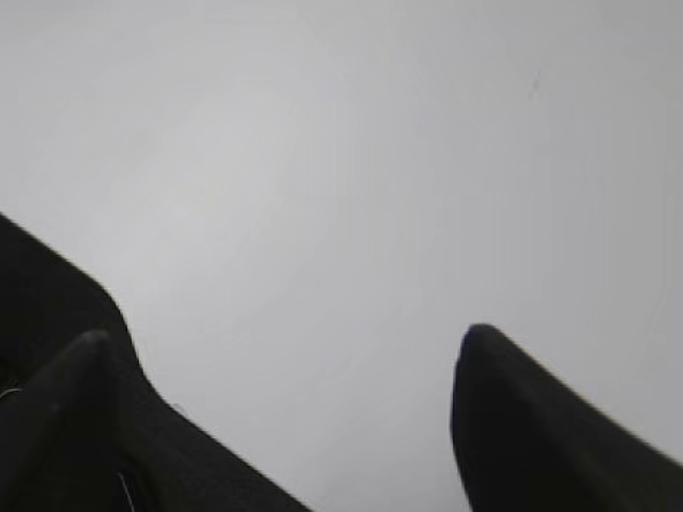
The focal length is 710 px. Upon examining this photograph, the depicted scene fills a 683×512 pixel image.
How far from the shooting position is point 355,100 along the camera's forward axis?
344 millimetres

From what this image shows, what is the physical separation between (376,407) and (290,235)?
84 mm

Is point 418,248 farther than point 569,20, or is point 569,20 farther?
point 569,20

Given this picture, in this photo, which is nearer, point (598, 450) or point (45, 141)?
point (598, 450)

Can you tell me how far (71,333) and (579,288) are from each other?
2.486ft

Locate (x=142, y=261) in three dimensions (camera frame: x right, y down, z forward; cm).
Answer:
(-8.8, 0.2, 30.8)

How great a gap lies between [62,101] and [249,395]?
16.1 centimetres

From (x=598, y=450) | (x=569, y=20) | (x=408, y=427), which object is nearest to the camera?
(x=598, y=450)

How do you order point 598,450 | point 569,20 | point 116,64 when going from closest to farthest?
point 598,450 < point 116,64 < point 569,20

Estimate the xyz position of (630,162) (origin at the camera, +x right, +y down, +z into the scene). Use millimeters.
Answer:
(139, -45, 354)

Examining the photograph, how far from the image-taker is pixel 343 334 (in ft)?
1.022

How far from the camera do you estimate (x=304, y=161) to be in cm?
33.1

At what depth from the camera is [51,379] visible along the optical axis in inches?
3.83

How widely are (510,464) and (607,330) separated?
0.812ft

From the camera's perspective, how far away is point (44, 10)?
33.5cm

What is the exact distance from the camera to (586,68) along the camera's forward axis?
1.199 feet

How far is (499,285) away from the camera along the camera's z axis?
0.328 metres

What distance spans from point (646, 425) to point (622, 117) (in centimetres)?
14.8

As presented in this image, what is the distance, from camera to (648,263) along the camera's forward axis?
340 mm

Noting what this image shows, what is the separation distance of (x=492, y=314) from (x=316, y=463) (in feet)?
0.334

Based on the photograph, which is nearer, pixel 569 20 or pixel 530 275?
pixel 530 275

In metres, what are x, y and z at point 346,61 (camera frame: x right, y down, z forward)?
(0.002, -0.096, 0.349)

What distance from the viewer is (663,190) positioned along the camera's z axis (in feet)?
1.155
